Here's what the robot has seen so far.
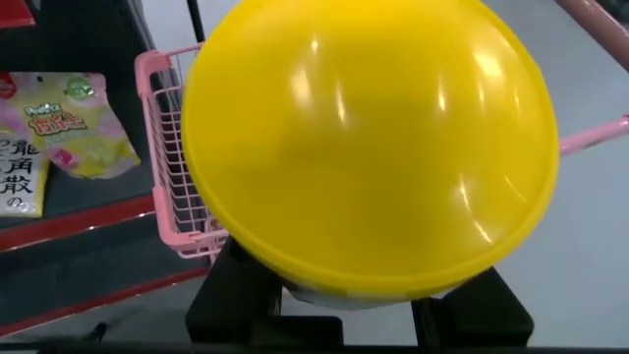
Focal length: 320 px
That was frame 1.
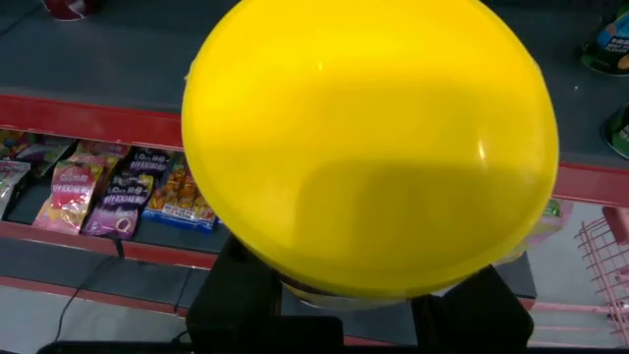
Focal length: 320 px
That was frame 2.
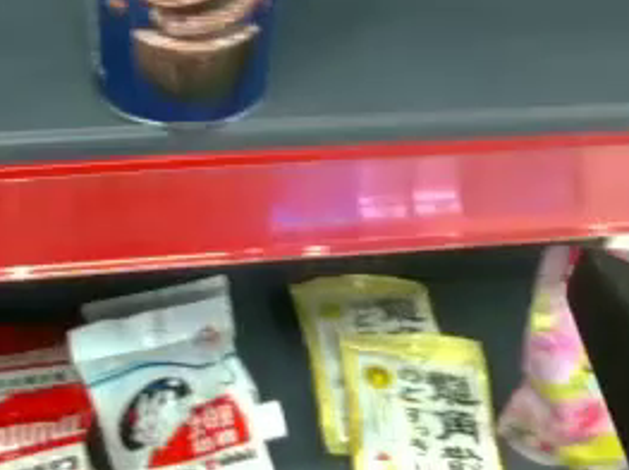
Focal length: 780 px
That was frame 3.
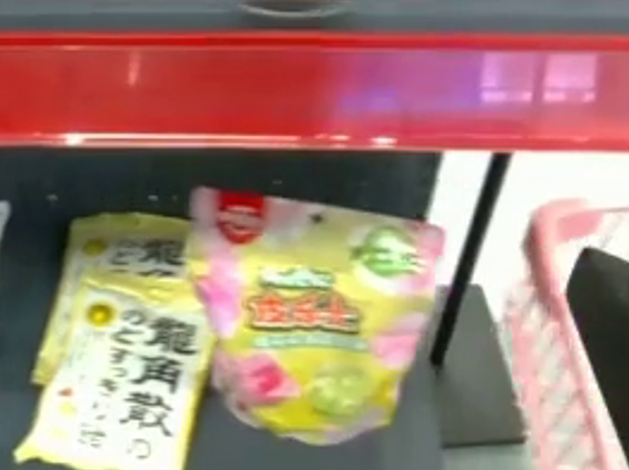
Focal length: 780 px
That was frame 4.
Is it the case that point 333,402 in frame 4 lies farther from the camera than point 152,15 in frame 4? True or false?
True.
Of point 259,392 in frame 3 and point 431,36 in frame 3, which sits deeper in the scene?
Point 259,392 in frame 3.
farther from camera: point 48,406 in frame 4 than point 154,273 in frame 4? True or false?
False.
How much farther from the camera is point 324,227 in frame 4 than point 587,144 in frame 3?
21.2cm.
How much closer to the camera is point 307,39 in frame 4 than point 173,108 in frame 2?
7.0cm.
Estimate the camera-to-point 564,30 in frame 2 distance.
45.0cm.
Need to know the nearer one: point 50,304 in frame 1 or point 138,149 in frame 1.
Point 138,149 in frame 1.
